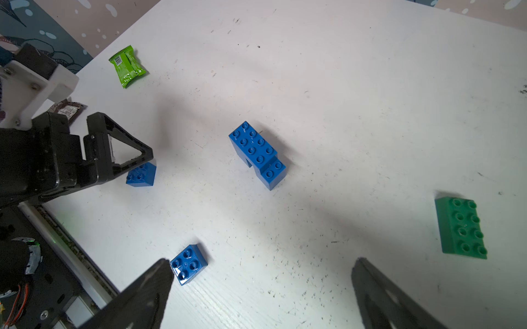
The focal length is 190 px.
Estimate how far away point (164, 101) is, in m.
0.36
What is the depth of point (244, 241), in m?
0.25
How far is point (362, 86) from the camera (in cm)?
32.9
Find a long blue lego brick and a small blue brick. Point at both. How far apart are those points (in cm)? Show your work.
Long blue lego brick: at (255, 151), depth ~ 23.7 cm
Small blue brick: at (189, 263), depth ~ 23.2 cm
Offset across the image ~ 15.5 cm
Depth offset = 23.7 - 23.2 = 0.5 cm
Total distance = sqrt(offset across the image**2 + depth offset**2) = sqrt(15.5**2 + 0.5**2) = 15.5 cm
